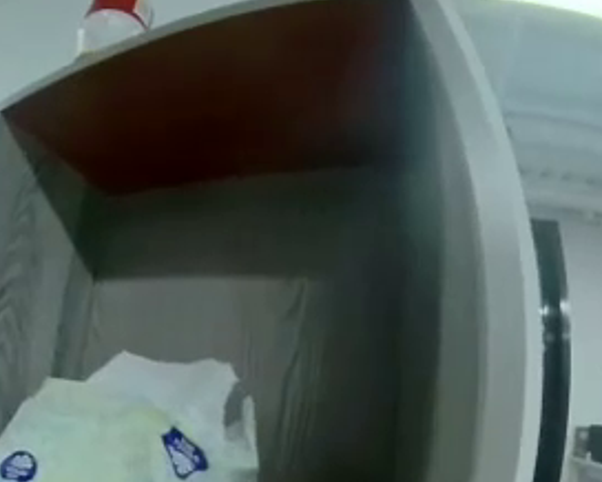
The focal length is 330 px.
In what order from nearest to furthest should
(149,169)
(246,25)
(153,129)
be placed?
(246,25), (153,129), (149,169)

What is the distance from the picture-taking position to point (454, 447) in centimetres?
10.3

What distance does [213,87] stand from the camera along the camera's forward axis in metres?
0.191

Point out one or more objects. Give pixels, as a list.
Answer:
- pack [111, 432]

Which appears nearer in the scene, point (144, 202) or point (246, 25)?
point (246, 25)

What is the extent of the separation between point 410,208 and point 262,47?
120 millimetres

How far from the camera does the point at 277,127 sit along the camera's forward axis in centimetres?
22.5

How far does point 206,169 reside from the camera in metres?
0.262

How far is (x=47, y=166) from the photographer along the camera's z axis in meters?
0.209

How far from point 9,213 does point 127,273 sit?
103mm

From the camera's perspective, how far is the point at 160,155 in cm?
24.1

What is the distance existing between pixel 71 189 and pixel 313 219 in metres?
0.192

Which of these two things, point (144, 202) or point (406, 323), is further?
point (144, 202)

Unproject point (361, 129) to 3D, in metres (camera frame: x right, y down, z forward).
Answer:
(0.040, -0.070, 0.226)

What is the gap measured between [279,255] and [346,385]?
3.81 inches

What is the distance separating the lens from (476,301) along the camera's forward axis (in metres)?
0.110

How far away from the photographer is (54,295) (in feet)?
0.668

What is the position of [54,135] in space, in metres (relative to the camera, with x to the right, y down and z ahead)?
(-0.168, -0.088, 0.202)
